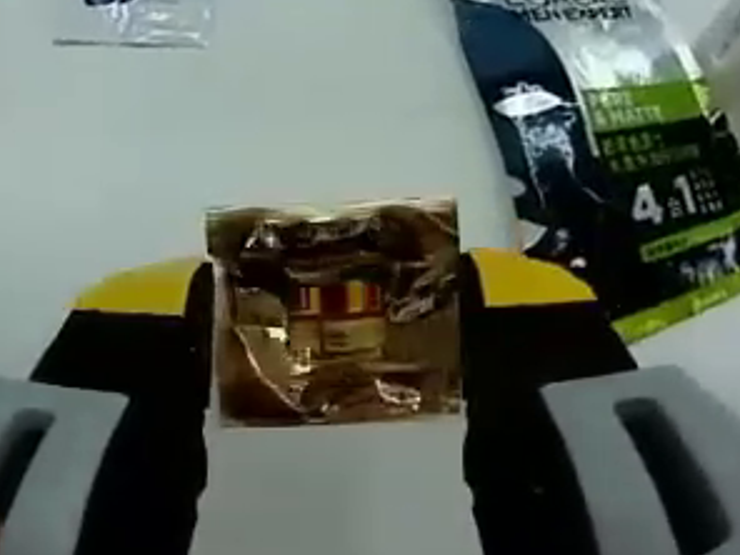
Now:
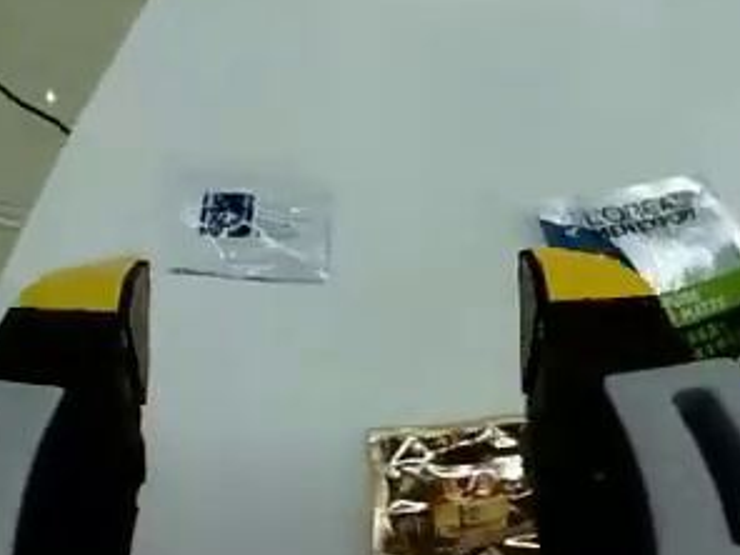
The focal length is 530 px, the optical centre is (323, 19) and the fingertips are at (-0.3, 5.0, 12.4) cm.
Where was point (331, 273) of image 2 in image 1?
[213, 38]
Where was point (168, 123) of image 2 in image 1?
out of view
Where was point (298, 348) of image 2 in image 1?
[171, 118]
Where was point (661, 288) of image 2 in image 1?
[587, 84]
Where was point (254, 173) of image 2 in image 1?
out of view
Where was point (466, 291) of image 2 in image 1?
[359, 61]
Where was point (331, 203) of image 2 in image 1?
out of view
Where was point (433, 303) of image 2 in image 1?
[321, 72]
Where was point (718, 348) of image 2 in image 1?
[651, 162]
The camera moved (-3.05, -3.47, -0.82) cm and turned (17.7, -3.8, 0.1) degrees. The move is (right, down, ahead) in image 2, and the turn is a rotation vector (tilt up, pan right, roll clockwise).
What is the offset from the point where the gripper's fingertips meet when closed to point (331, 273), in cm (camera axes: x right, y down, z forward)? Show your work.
Match in image 1: (213, 38)
Lens distortion: noticeable, but triangulation still works here
With the camera's turn undone = (213, 38) rotated by (-17.7, 3.8, -0.1) degrees = (244, 208)
Shift in x = 244 - 331 = -87 px
Pixels from centre = 244 - 323 = -79 px
Depth = (focal length * move right - pixels from centre * move ahead) / shift = (530 * (-3.05) - (-79) * (-0.82)) / (-87) = (-1616.5 - 64.78) / (-87) = -1681.28 / (-87) = 19.3 cm
Right of the camera ~ 0.3 cm
Down from the camera ~ 10.1 cm
From the fingertips = (right, down, depth) - fingertips = (0.3, 10.1, 19.3) - (-0.3, 5.0, 12.4) = (0.6, 5.1, 6.9) cm
Is that point where the fingertips would close? no
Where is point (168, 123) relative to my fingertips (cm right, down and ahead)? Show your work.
Match in image 1: out of view, so can't triangulate
Depth ~ 25.8 cm
Right of the camera ~ -7.9 cm
Down from the camera ~ 5.3 cm
From the fingertips = (right, down, depth) - fingertips = (-7.9, 5.3, 25.8) - (-0.3, 5.0, 12.4) = (-7.6, 0.3, 13.4) cm
Is that point where the fingertips would close? no
